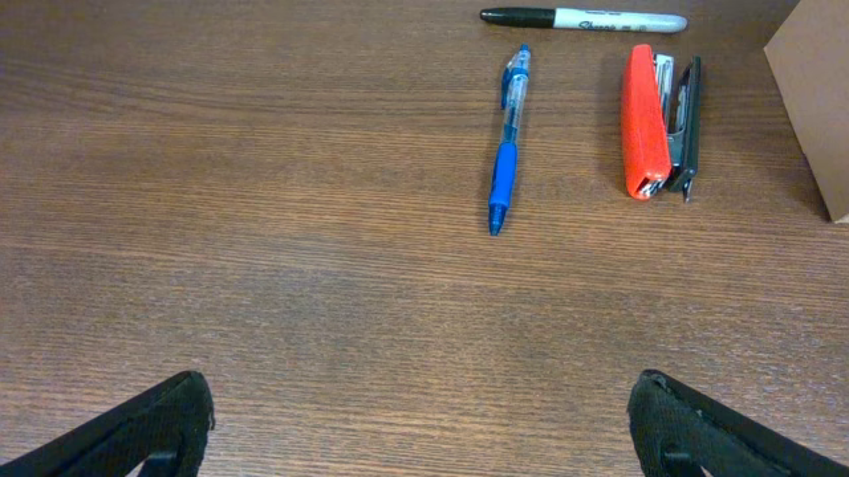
Prompt: Scanning the photo from right to left, which object comes up first: the blue pen at pixel x=514, y=80 or the orange stapler at pixel x=661, y=150?
Response: the orange stapler

Prompt: Would someone who claims the orange stapler at pixel x=661, y=150 lies left of the image centre be mistaken?
Response: yes

